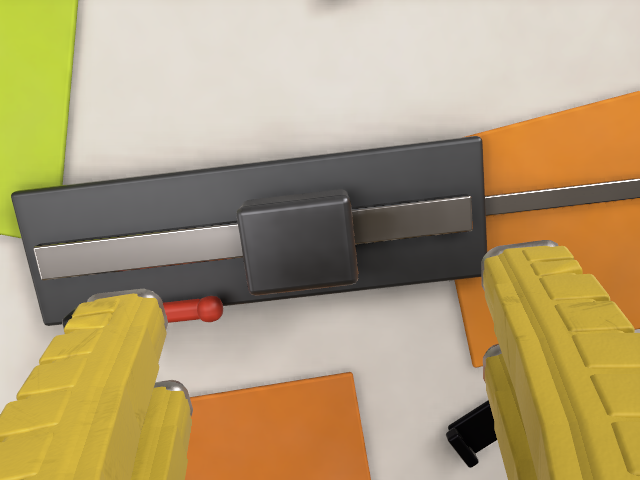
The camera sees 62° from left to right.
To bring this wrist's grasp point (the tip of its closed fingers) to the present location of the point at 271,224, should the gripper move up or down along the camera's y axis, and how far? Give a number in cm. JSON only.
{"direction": "up", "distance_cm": 3.6}

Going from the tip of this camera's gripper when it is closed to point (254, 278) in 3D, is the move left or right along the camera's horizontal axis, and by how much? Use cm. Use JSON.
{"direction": "left", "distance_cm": 3.4}

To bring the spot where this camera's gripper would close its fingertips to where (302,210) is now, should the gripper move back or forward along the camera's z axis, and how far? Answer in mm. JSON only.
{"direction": "forward", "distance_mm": 111}

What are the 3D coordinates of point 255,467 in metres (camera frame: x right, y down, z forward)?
(-0.042, 0.147, 0.344)

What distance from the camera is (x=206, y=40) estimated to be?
0.29 metres

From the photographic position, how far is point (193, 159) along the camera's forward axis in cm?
30.1

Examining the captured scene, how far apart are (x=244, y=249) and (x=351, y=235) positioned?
0.173ft

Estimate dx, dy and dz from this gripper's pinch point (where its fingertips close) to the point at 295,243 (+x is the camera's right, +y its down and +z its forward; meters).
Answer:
(-0.014, -0.027, 0.115)

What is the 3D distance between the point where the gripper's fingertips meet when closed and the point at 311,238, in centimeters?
11.8

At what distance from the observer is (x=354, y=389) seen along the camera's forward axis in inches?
13.06

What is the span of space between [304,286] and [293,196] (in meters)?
0.05

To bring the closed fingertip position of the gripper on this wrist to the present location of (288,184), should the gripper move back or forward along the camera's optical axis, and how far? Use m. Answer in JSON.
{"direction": "forward", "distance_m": 0.147}

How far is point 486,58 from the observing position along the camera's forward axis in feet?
0.95

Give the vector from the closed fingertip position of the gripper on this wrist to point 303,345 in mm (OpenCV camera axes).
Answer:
(-12, 36, 184)

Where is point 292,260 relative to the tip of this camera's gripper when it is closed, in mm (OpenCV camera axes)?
(-16, -18, 117)

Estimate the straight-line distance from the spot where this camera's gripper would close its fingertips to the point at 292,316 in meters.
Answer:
0.18

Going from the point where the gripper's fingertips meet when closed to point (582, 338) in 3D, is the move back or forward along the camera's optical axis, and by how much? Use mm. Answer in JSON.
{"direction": "back", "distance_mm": 49}

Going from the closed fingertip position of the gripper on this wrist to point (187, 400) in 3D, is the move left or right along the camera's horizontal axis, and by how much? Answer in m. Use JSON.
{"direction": "left", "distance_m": 0.040}

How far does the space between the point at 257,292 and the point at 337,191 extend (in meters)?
0.06

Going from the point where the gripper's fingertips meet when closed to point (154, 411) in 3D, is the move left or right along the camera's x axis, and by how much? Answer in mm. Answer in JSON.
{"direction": "left", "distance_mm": 46}
